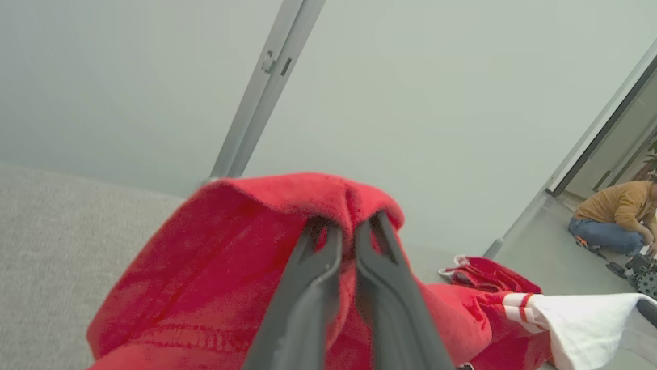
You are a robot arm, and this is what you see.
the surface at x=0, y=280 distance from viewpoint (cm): 21.0
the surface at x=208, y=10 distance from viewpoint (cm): 58.8
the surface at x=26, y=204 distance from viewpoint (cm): 26.1
